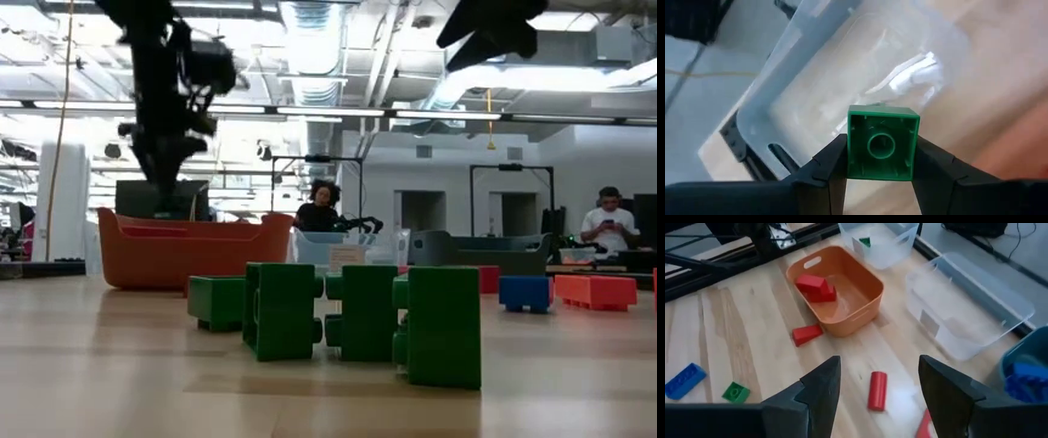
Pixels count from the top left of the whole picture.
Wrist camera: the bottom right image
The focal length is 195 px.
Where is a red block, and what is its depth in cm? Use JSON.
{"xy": [877, 390], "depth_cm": 32.4}
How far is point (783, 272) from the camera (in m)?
0.550
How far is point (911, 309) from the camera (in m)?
0.425
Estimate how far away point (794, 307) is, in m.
0.474
